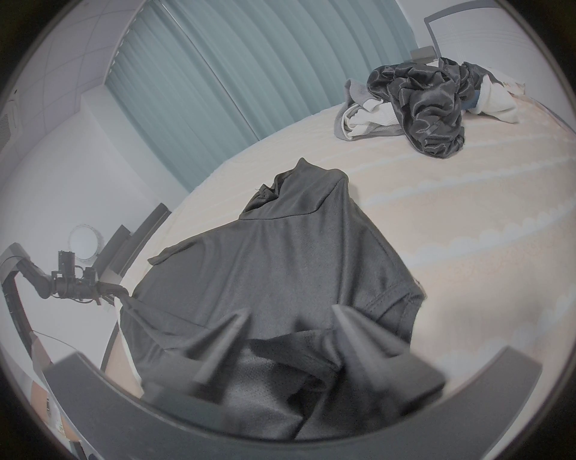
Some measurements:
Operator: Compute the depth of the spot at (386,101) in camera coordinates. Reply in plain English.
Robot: Judging by eye, the spot at (386,101) is 0.201 m from the camera.
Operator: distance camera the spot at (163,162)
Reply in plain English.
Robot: The estimated depth of the spot at (163,162) from the camera is 1.808 m.
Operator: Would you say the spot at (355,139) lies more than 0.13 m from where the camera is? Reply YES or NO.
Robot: YES
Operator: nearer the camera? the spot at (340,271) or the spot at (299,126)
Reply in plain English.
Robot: The spot at (340,271) and the spot at (299,126) differ in depth, and the closer of them is the spot at (340,271).
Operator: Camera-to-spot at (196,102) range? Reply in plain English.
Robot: The photo places the spot at (196,102) at a depth of 1.194 m.
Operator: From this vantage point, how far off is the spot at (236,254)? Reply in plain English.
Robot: The depth of the spot at (236,254) is 0.206 m.
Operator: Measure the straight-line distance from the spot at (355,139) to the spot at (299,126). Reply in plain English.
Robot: The 3D distance between the spot at (355,139) and the spot at (299,126) comes to 0.616 m.
